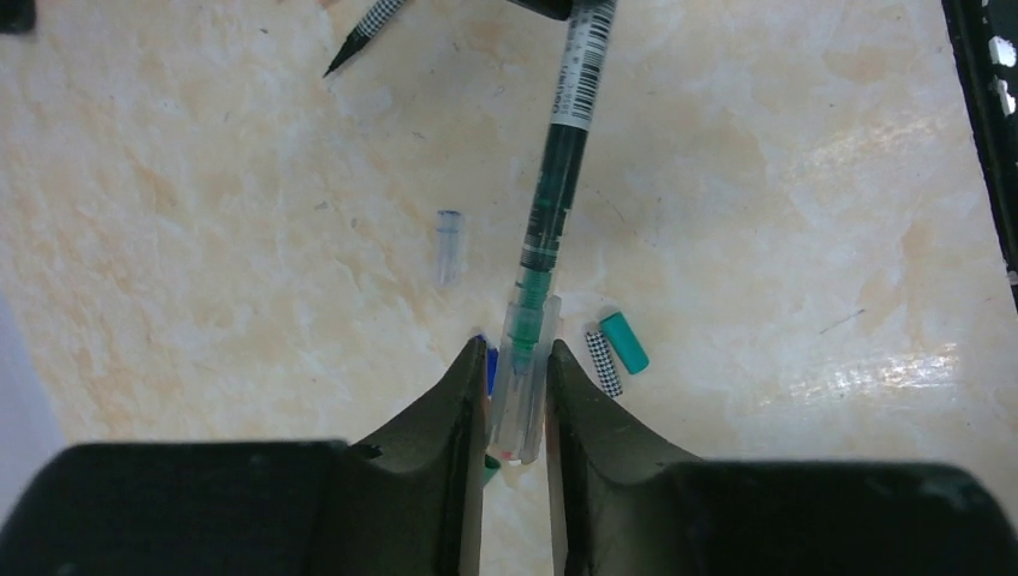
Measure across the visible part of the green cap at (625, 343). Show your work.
Physical span ≈ 3.1 cm
Edge pixels: (609, 317), (642, 370)
Span in the image = √((642 − 609)² + (370 − 317)²) = 62 px
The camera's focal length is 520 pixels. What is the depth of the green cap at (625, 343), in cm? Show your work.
Depth = focal length × physical span ÷ span in the image = 520 × 3.1 ÷ 62 = 26.0 cm
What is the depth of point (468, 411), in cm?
9.4
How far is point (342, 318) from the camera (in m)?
0.33
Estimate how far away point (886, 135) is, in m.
0.21
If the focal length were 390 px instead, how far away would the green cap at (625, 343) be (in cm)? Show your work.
Depth = focal length × physical span ÷ span in the image = 390 × 3.1 ÷ 62 = 19.5 cm
